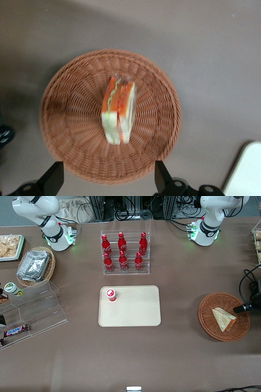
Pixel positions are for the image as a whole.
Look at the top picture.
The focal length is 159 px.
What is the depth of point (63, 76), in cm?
30.6
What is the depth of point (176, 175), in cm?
42.3
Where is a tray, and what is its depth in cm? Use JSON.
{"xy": [246, 171], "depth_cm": 43.4}
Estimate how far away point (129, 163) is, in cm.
37.2
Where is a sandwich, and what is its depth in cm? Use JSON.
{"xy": [118, 110], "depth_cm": 24.7}
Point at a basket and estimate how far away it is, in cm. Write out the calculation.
Pixel: (69, 110)
Opposite edges: (40, 116), (180, 116)
Apparent size = 180 − 40 = 140 px
Real size ≈ 28.6 cm
Distance = focal length × real size ÷ apparent size = 159 × 28.6 ÷ 140 = 32.5 cm
